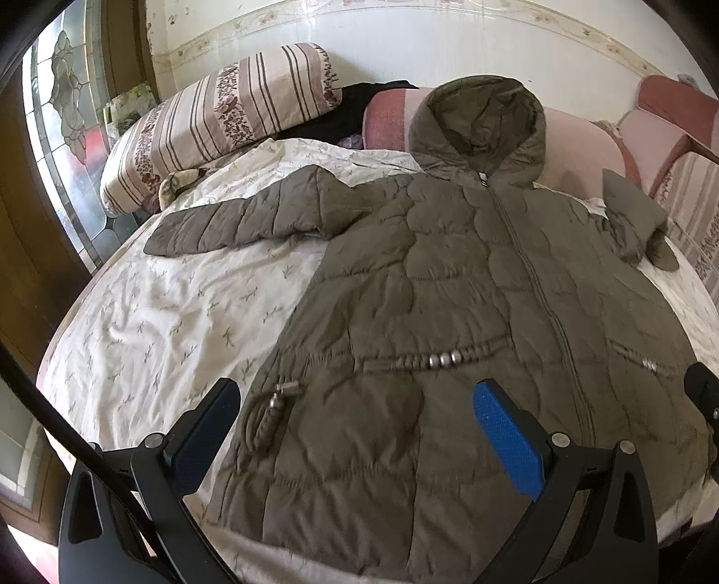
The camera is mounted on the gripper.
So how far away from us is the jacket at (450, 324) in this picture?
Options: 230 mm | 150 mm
230 mm
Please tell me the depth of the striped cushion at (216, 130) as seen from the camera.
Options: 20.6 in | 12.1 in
20.6 in
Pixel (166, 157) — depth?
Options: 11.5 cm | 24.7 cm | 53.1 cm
53.1 cm
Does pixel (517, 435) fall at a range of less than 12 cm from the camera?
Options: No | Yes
Yes
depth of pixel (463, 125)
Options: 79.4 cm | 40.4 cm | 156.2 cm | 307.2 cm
40.4 cm
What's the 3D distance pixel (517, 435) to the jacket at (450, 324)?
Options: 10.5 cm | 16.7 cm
16.7 cm
